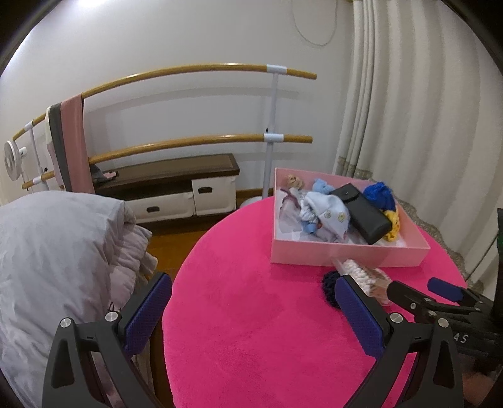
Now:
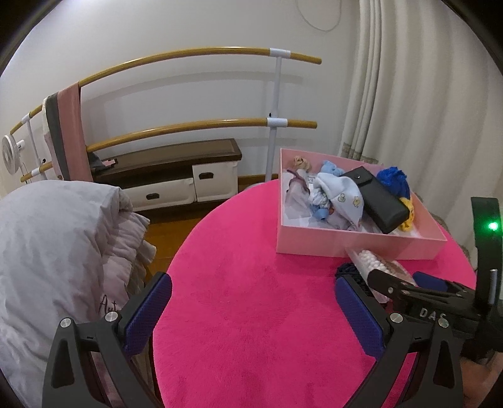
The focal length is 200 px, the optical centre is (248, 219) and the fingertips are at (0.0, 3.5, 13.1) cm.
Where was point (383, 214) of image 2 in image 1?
[367, 227]
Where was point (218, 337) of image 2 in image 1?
[219, 335]
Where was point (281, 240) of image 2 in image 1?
[275, 251]
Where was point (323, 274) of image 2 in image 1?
[312, 280]
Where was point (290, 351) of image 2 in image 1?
[282, 346]
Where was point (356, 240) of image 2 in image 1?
[341, 251]
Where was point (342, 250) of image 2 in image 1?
[329, 260]
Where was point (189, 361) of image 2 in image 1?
[196, 352]
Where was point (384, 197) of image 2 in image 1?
[369, 211]
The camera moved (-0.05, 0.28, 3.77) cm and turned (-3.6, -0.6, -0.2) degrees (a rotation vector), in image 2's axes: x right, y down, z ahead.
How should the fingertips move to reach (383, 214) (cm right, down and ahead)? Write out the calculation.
Match in image 1: (367, 227)
Lens distortion: too large to triangulate
Depth ~ 21.4 cm
Right of the camera ~ 17.2 cm
Down from the camera ~ -0.6 cm
Offset = (right, down, depth) - fingertips = (17.2, -0.6, 21.4) - (0.0, 3.5, 13.1) = (17.2, -4.1, 8.3) cm
Would the fingertips close on that exact spot? no
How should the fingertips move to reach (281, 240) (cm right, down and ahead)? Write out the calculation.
Match in image 1: (275, 251)
Lens distortion: small
Without the rotation = (275, 251) rotated by (3.6, 0.6, 0.2) degrees = (277, 238)
Shift in x = 277 - 281 = -4 px, too small to triangulate
Depth ~ 22.3 cm
Right of the camera = (x - centre x) * depth / focal length = (281 - 248) * 22.3 / 200 = 3.7 cm
Down from the camera = (y - centre y) * depth / focal length = (240 - 219) * 22.3 / 200 = 2.3 cm
Offset = (right, down, depth) - fingertips = (3.7, 2.3, 22.3) - (0.0, 3.5, 13.1) = (3.7, -1.2, 9.2) cm
Would the fingertips close on that exact spot? no
